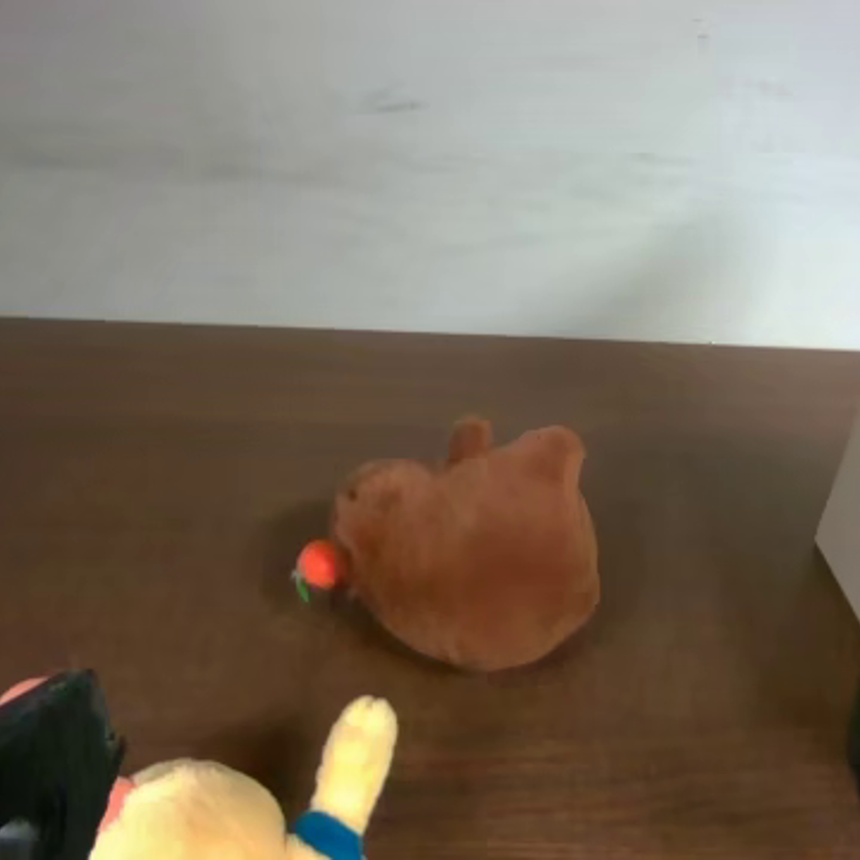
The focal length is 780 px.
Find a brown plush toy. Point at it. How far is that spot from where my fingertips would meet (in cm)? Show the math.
Where the fingertips would meet: pixel (481, 706), depth ≈ 9.5 cm
Brown plush toy: pixel (464, 557), depth ≈ 29.7 cm
Forward = object depth − fingertip depth = 29.7 − 9.5 = 20.2 cm
Right of the fingertips ≈ -0.9 cm
Down from the fingertips ≈ 1.4 cm
Total distance = √(forward² + right² + down²) = √(20.2² + (-0.9)² + 1.4²) = 20.3 cm
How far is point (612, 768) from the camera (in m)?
0.29
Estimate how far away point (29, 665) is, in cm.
31.1
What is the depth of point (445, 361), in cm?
58.1
